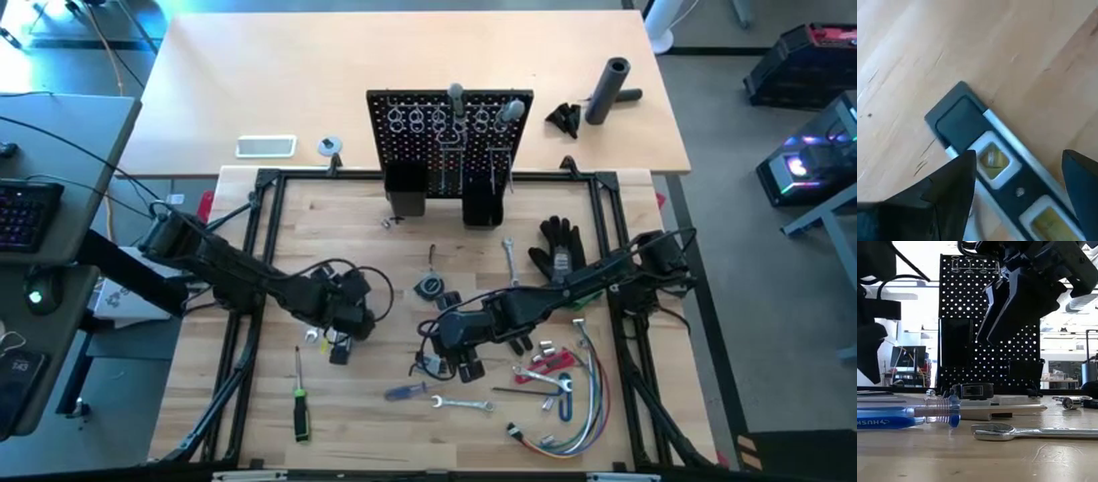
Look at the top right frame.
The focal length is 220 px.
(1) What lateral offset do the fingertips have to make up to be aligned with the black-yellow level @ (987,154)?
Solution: Left 2.0 cm
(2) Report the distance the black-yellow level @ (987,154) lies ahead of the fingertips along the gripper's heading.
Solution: 3.0 cm
